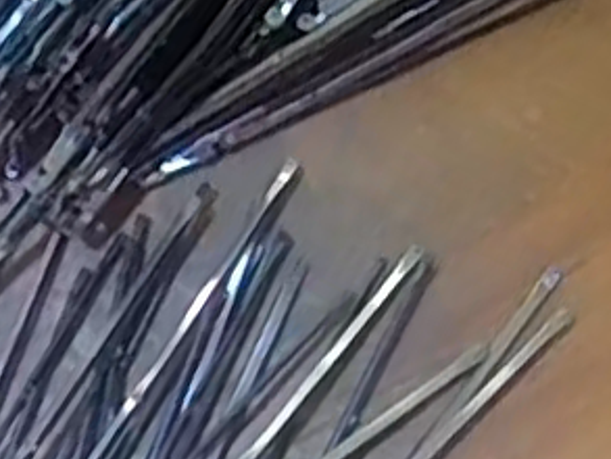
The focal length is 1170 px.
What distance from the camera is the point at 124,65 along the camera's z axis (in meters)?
0.395

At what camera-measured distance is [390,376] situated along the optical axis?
0.380 metres

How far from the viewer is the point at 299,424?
0.375 meters

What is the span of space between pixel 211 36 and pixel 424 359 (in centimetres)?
13.2

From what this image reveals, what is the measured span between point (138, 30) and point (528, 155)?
0.458 feet

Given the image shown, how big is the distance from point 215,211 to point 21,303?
7.0 centimetres

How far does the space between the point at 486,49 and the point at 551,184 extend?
0.176ft

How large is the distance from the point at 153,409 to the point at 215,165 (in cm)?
8.4

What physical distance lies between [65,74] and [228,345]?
0.105 m

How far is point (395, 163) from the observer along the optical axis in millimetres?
398

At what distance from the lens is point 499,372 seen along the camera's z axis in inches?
14.75

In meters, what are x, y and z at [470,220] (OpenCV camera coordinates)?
(0.055, -0.003, 0.393)

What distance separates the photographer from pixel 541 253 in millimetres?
386

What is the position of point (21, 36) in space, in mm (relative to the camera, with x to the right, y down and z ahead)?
(-93, -64, 388)

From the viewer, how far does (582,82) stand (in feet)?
1.323

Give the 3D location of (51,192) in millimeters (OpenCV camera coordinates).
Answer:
(-83, -12, 388)

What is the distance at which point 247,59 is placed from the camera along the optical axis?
1.320 ft

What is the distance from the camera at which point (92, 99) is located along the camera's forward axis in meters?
0.395
